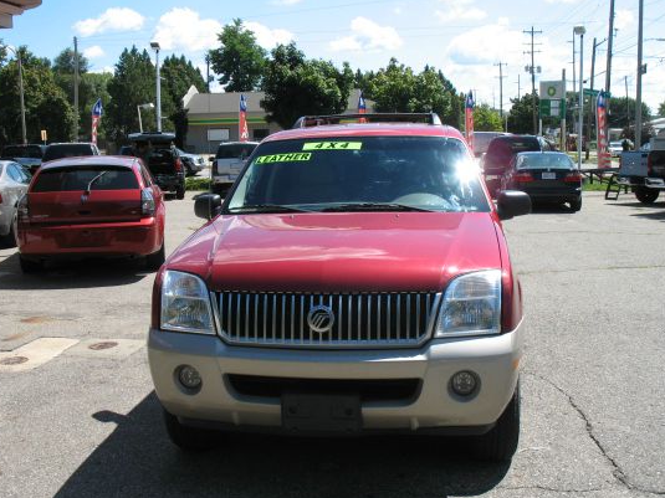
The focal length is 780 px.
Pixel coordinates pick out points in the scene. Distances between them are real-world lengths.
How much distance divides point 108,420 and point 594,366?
11.9 ft

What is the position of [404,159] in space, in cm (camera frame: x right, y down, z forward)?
(49, -60, 528)

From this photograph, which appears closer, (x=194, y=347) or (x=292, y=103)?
(x=194, y=347)

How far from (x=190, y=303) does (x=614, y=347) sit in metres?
4.26

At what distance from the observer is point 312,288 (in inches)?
143

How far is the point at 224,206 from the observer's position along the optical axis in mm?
5174

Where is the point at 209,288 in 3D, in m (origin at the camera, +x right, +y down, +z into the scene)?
(-0.59, 0.19, 3.76)

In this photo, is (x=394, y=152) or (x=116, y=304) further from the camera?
(x=116, y=304)

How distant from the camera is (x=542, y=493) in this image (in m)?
3.86

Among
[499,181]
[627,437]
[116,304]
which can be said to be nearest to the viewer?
[627,437]

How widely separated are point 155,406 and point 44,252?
220 inches

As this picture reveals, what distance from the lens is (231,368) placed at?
3627 mm

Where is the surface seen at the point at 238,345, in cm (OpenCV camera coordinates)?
(-44, 46, 367)

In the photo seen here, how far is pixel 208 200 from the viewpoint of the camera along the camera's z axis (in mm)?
5578

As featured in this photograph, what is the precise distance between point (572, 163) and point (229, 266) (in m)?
18.8

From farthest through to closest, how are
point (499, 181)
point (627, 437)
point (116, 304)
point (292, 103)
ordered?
point (292, 103)
point (499, 181)
point (116, 304)
point (627, 437)

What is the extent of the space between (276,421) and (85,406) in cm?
216

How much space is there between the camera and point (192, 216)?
1908cm

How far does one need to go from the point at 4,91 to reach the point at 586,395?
73929 mm

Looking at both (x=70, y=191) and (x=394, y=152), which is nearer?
(x=394, y=152)

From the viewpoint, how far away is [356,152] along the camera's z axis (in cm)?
536

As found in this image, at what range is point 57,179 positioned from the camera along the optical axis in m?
10.3

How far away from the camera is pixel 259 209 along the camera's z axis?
4999 millimetres
